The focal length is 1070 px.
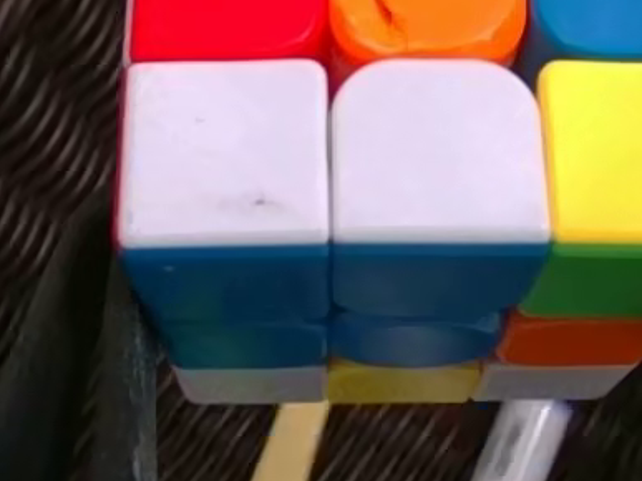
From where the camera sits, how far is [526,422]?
0.247 metres

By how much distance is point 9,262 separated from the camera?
0.785ft

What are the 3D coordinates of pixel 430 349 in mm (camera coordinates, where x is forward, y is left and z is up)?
(126, -13, -13)

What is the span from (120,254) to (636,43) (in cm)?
5.4

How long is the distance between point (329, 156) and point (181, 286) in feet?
0.063

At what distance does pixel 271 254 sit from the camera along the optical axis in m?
0.098

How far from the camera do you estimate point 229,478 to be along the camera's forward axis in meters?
0.260

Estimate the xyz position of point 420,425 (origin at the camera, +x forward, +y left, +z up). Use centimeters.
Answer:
(26.4, -2.5, -4.6)

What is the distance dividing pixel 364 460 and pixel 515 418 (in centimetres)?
3.9

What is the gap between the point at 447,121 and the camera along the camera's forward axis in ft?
0.330

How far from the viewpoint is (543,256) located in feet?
0.328

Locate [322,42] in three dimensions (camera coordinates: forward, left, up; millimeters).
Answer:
(107, 0, 20)

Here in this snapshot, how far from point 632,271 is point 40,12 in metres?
0.144

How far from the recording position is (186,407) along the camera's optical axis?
26.9cm

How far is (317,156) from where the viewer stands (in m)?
0.100

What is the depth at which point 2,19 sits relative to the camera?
7.97 inches

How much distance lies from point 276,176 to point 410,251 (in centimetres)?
1.4
